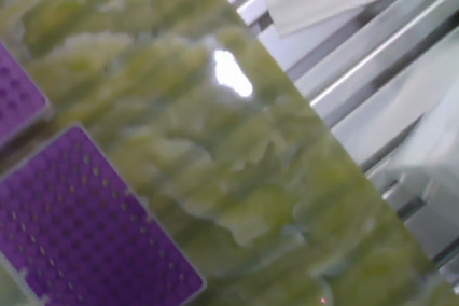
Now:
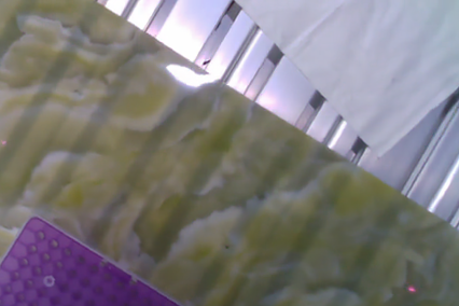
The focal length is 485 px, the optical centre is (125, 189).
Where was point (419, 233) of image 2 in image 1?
[291, 119]
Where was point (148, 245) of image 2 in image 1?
[31, 37]
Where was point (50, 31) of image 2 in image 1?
out of view
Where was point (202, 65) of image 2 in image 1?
out of view
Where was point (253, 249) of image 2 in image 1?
[130, 78]
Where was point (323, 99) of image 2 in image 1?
out of view
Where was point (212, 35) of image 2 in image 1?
out of view
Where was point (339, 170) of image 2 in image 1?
[238, 33]
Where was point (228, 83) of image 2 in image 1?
out of view
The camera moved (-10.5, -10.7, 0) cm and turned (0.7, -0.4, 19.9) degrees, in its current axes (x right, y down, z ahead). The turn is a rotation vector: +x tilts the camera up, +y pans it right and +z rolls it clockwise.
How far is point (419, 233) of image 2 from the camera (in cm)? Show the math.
Same point in image 1: (291, 119)
Lens distortion: small
With the camera's turn undone = (291, 119) rotated by (-0.7, 0.4, -19.9) degrees = (262, 72)
Shift in y = 72 - 233 = -161 px
Pixels from centre = 72 - 189 = -117 px
Depth = (focal length * move down - pixels from centre * move ahead) / shift = (485 * (-10.7) - (-117) * 0) / (-161) = (-5189.5 - 0) / (-161) = -5189.5 / (-161) = 32.2 cm
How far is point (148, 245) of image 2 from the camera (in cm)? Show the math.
Same point in image 1: (31, 37)
Lens distortion: small
With the camera's turn undone = (31, 37) rotated by (-0.7, 0.4, -19.9) degrees = (-10, 84)
Shift in y = 84 - 245 = -161 px
Pixels from centre = 84 - 189 = -105 px
Depth = (focal length * move down - pixels from centre * move ahead) / shift = (485 * (-10.7) - (-105) * 0) / (-161) = (-5189.5 - 0) / (-161) = -5189.5 / (-161) = 32.2 cm
